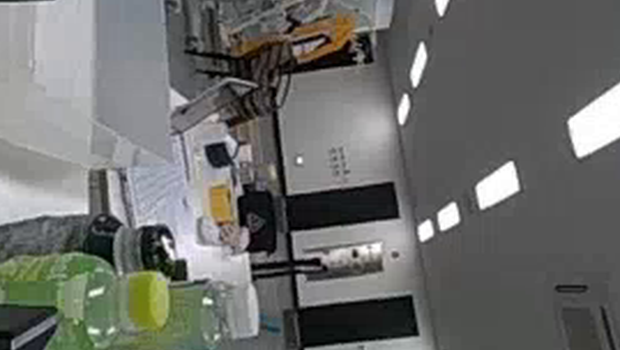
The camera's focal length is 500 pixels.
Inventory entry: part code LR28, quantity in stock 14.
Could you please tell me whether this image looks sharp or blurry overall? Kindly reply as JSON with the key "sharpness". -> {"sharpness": "blurry"}
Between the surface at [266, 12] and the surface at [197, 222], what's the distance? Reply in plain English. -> About 3764 mm.
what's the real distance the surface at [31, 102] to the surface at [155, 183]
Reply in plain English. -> I get 703 mm.
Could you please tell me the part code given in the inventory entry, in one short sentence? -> The part code in the inventory entry is LR28.
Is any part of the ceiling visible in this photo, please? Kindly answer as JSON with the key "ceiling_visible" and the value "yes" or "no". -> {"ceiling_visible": "yes"}
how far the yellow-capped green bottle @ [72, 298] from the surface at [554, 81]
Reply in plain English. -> It's about 3755 mm.
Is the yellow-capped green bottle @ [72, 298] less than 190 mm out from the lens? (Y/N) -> N
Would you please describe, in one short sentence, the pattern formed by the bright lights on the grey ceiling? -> The lights form rows of bright white, four-sided panels.
